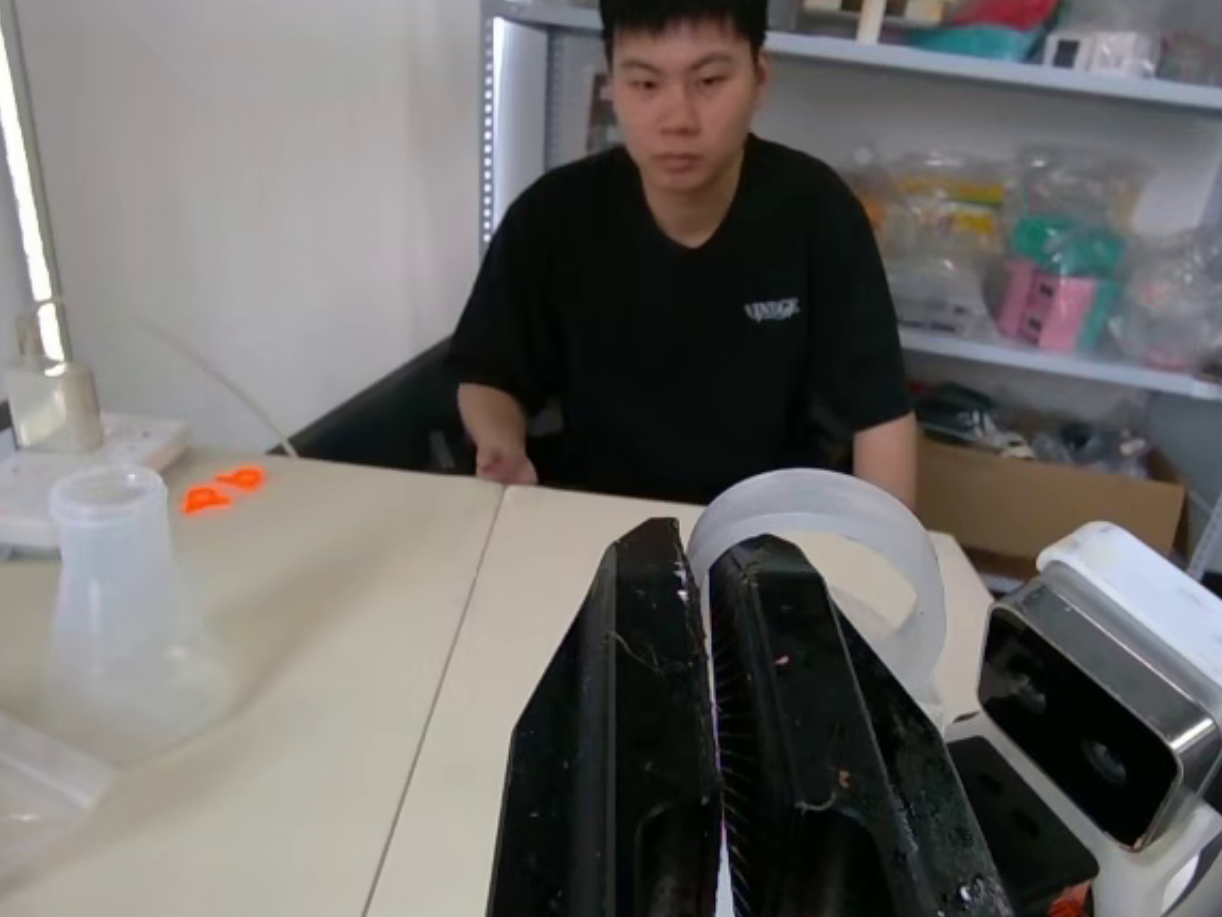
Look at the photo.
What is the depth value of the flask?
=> roughly 394 millimetres
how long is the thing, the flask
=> roughly 142 millimetres
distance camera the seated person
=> roughly 967 millimetres
